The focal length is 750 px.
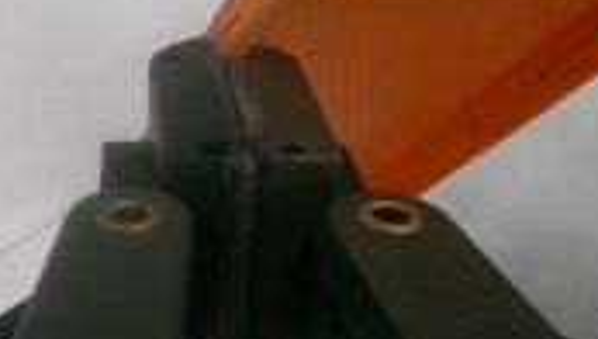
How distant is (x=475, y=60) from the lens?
0.171 metres

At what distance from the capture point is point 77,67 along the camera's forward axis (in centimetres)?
28.7

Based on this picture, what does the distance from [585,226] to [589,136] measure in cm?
6.3

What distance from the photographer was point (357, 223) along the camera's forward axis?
0.268 feet

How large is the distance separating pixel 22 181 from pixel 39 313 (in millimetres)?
206

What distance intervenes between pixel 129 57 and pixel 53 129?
5.1 cm

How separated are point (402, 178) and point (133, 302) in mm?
138

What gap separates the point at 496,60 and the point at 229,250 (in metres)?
0.103

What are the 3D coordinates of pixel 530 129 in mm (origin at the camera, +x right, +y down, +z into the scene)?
(123, -22, 438)

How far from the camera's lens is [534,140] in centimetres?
43.6

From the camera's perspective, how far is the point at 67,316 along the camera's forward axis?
2.50 inches

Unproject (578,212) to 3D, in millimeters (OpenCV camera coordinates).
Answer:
(146, 23, 432)

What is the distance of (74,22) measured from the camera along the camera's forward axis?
0.295 m

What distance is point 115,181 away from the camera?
95 millimetres

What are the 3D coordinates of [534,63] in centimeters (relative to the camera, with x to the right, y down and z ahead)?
(5.0, -2.3, 17.5)

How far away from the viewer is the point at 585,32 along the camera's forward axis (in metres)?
0.168

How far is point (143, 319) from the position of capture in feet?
0.212
